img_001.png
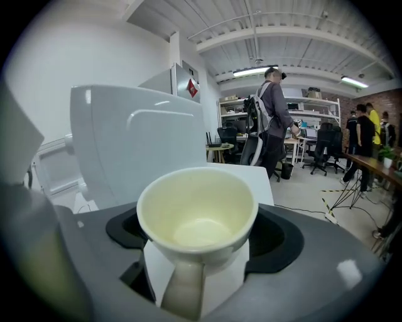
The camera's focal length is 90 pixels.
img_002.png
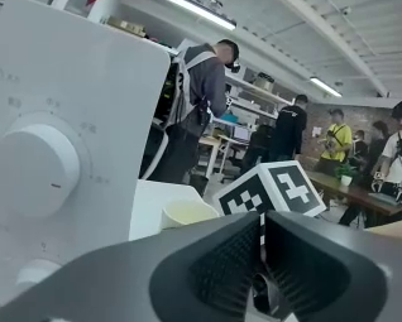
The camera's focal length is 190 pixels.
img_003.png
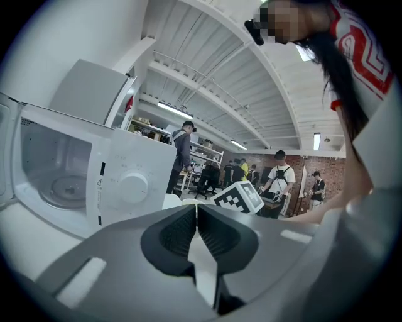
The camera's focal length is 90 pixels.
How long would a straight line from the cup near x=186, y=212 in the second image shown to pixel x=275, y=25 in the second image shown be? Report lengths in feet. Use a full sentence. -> The real-world distance between the cup near x=186, y=212 in the second image shown and pixel x=275, y=25 in the second image shown is approximately 11.0 feet.
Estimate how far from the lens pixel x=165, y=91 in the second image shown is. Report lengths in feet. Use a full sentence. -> As far as I can tell, pixel x=165, y=91 in the second image shown is 3.8 feet from the camera.
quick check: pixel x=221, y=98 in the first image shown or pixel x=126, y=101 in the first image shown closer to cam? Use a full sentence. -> Between pixel x=221, y=98 in the first image shown and pixel x=126, y=101 in the first image shown, the lens is nearest to pixel x=126, y=101 in the first image shown.
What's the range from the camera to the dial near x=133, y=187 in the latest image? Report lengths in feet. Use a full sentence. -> Measured from the camera, the dial near x=133, y=187 in the latest image is 0.3 feet away.
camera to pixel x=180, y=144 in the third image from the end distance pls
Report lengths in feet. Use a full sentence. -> The z-distance from the camera to pixel x=180, y=144 in the third image from the end is 0.7 feet.
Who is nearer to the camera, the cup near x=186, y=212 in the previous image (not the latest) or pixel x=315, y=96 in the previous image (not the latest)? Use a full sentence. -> Looking at the cup near x=186, y=212 in the previous image (not the latest) and pixel x=315, y=96 in the previous image (not the latest), what sits nearer the lens is the cup near x=186, y=212 in the previous image (not the latest).
